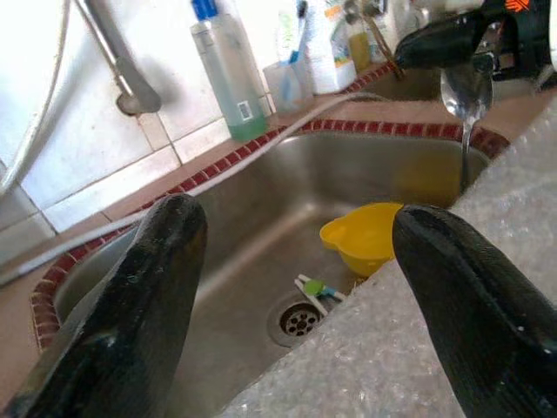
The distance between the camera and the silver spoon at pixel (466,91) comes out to 10.5in.
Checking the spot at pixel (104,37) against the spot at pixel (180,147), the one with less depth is the spot at pixel (104,37).
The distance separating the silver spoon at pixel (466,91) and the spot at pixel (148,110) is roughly 13.6in.
